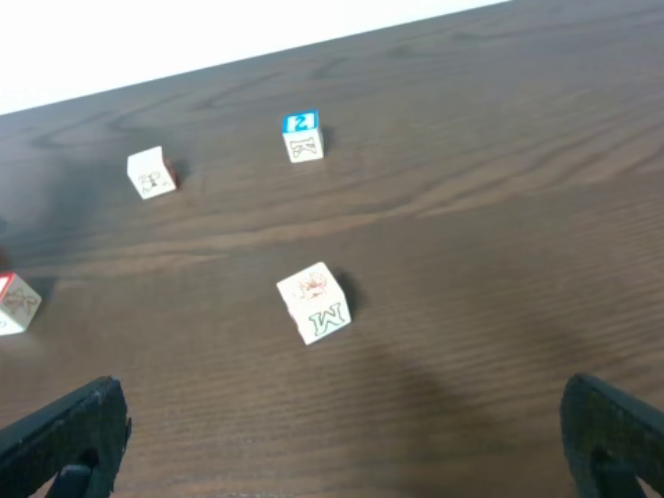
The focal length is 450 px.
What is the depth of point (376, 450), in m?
0.22
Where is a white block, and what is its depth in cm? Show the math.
Pixel: (150, 172)
Endpoints: (144, 151), (158, 194)
Size in the image = √((158 - 144)² + (194 - 151)²) = 45 px
Actual size ≈ 3.8 cm
Distance from the camera = focal length × actual size / size in the image = 450 × 3.8 / 45 = 38.0 cm
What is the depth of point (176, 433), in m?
0.24
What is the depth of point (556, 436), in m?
0.21
